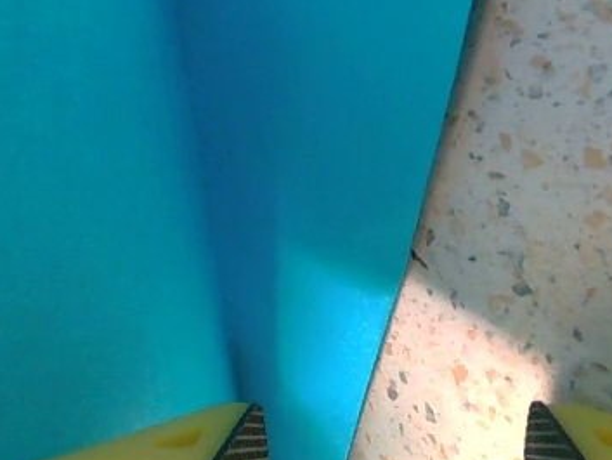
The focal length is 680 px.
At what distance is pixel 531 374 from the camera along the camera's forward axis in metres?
0.095

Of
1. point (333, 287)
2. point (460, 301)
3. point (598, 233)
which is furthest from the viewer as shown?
point (333, 287)

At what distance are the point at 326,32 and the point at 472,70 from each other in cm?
2.8

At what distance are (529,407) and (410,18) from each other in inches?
2.30

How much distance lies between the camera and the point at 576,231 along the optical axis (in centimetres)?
8.2

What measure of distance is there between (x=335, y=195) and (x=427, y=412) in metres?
0.041

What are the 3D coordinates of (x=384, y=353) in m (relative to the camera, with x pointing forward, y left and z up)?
(0.125, -0.014, -0.022)

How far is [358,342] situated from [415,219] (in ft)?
0.103

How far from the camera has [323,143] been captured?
0.115 meters

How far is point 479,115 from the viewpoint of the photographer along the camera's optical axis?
9.0 cm

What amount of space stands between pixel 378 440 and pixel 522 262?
0.060 meters

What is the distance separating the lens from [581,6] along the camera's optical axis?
72 mm

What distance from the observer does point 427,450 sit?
0.401 feet

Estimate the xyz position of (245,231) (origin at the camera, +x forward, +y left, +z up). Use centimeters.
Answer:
(13.7, 1.2, 0.0)

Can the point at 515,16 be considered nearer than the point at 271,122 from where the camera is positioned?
Yes

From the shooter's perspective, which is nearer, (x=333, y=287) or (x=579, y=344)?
(x=579, y=344)

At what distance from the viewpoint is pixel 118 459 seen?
7.7 cm

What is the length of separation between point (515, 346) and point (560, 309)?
0.45 inches

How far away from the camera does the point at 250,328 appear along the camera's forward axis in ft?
0.482

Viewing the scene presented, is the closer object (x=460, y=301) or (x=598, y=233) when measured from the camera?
(x=598, y=233)

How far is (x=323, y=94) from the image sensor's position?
11.1cm

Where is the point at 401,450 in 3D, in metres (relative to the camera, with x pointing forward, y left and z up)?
(0.129, -0.018, -0.041)

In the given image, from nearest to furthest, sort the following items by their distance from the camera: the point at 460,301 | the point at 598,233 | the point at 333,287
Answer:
the point at 598,233
the point at 460,301
the point at 333,287
